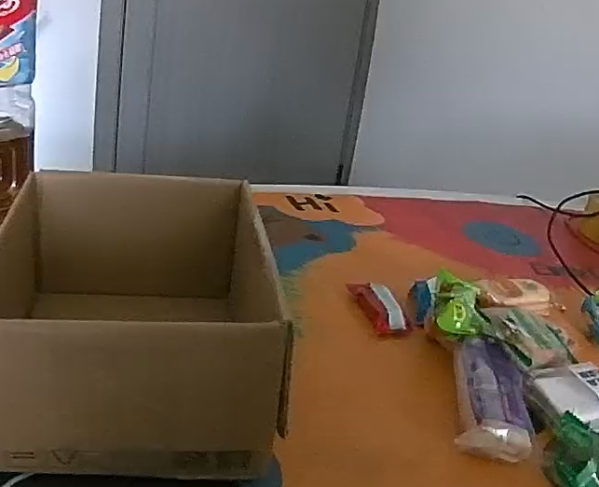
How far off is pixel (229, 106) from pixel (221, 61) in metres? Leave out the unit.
0.156
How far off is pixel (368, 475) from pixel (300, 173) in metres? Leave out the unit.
2.049
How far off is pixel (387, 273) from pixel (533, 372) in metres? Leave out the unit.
0.194
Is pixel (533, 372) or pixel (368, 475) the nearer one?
pixel (368, 475)
